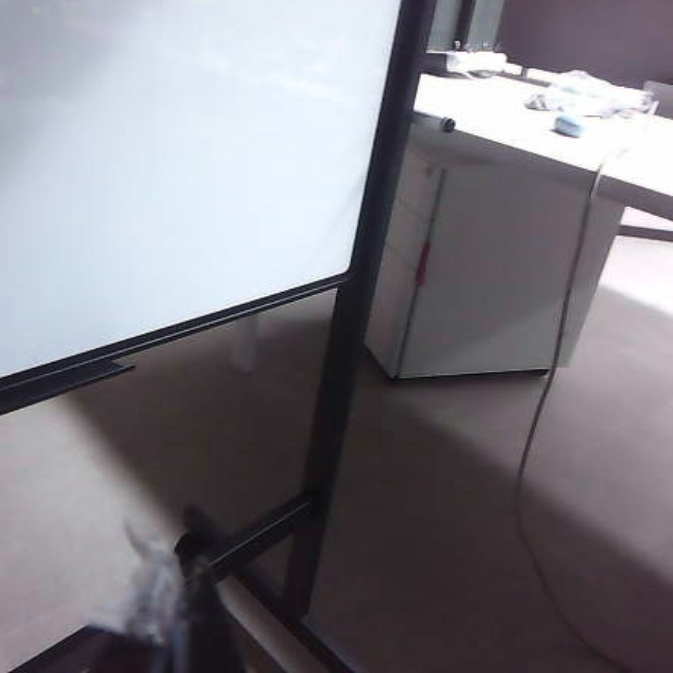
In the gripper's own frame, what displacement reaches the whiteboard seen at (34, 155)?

Left 5.3 inches, down 2.0 inches, forward 14.8 inches

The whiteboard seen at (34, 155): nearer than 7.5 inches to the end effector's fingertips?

No

